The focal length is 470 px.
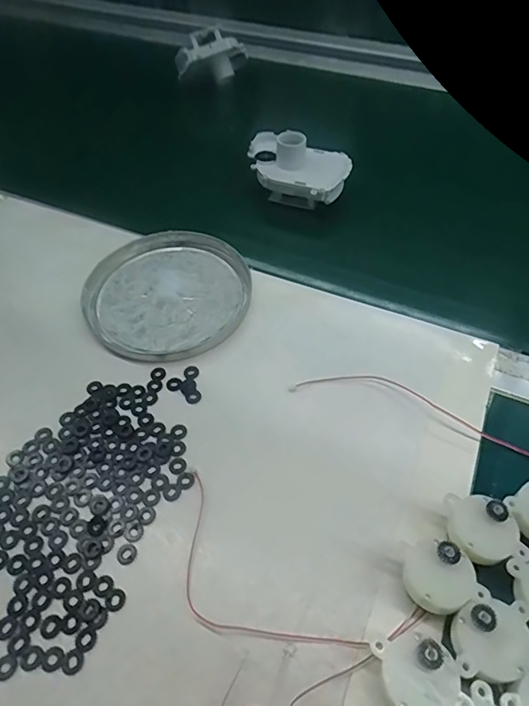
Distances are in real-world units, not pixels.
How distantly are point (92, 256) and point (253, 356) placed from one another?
17.0 centimetres

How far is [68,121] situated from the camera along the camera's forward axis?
75.7 cm

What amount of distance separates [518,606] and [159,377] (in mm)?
244

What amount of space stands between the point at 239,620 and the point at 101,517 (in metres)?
0.096

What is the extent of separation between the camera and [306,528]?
0.266 m

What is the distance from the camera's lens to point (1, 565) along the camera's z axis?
25.4 centimetres

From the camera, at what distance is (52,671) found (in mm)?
224

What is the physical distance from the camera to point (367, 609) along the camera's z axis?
0.239 meters

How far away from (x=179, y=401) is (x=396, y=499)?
0.498ft

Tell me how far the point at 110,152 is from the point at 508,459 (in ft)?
2.912

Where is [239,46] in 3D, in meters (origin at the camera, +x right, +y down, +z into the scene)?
(-0.033, -0.397, 0.606)

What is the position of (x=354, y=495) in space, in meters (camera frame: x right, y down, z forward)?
(0.054, 0.085, 0.277)

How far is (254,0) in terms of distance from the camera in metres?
0.931

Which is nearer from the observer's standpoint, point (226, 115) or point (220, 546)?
point (220, 546)

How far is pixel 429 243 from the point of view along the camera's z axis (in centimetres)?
76.2

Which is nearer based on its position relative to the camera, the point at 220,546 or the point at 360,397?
the point at 220,546

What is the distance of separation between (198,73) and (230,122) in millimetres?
93

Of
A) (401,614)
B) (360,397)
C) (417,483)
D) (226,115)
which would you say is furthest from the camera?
(226,115)

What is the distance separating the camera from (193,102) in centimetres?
64.7

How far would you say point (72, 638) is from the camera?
0.233 meters

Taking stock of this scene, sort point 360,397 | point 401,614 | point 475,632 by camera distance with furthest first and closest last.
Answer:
point 360,397 → point 401,614 → point 475,632

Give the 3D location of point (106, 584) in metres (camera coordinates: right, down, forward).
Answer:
(-0.084, 0.123, 0.248)

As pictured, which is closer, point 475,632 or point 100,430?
point 475,632
